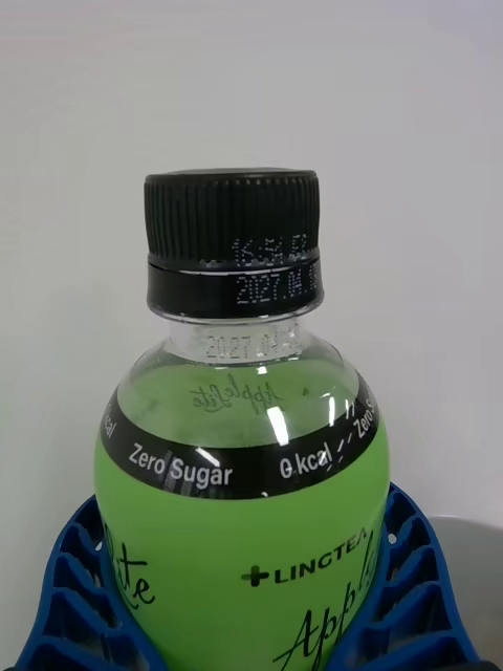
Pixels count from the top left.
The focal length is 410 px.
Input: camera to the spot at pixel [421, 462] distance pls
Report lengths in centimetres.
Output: Roughly 36.4 centimetres.
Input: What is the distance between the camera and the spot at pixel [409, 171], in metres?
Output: Roughly 0.287 metres from the viewpoint.
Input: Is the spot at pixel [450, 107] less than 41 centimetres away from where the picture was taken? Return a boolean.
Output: True
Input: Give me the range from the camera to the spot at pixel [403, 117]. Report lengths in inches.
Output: It's 10.9 inches away.
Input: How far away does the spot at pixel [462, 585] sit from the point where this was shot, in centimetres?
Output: Somewhere near 36.3 centimetres.
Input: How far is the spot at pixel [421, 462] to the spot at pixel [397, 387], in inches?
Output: It's about 3.6 inches.
